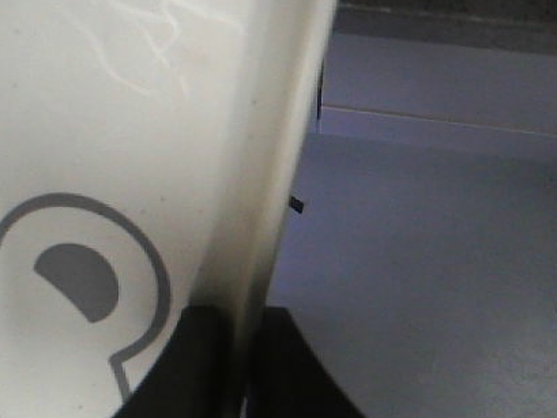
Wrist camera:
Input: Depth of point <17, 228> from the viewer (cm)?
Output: 12.7 centimeters
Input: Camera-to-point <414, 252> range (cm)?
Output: 104.7 centimeters
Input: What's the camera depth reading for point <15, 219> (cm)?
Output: 12.7 centimeters
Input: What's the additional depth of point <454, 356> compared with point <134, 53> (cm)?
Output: 96.0 centimeters
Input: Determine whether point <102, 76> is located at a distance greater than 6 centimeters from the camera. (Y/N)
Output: Y
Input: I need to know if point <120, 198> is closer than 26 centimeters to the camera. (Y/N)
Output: Y
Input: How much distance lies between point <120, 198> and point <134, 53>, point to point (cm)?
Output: 2.7 centimeters
